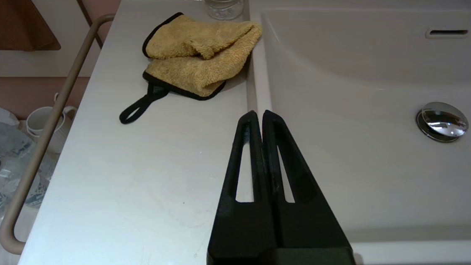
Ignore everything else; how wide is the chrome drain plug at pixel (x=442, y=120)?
The chrome drain plug at pixel (x=442, y=120): about 0.07 metres.
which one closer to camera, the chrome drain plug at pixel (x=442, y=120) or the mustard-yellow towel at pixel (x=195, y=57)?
It looks like the mustard-yellow towel is nearer.
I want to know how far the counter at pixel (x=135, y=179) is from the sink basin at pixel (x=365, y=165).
Just about 0.29 metres.
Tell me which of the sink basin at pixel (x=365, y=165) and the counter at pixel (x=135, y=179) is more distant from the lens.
The sink basin, I'd say.
